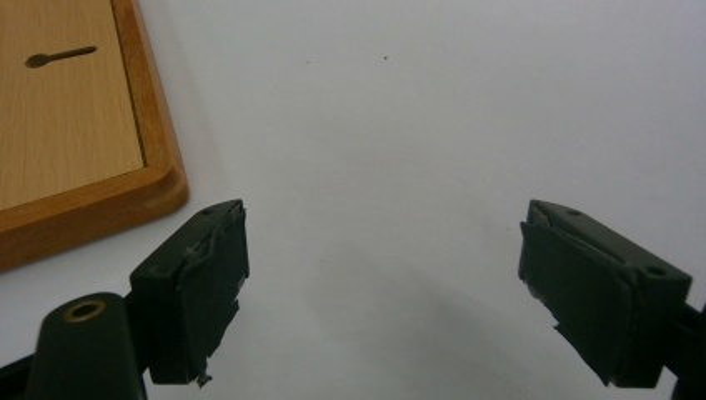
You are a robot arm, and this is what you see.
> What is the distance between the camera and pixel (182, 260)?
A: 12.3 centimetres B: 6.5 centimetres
B
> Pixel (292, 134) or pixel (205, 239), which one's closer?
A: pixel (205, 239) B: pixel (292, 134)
A
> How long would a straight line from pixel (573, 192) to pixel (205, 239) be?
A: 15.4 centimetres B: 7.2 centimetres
A
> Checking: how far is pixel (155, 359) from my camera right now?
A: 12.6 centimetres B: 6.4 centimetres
B
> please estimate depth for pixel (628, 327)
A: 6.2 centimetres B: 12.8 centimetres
A
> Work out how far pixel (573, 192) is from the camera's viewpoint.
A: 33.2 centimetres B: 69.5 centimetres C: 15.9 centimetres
C
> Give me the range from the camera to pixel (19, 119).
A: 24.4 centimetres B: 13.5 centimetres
B
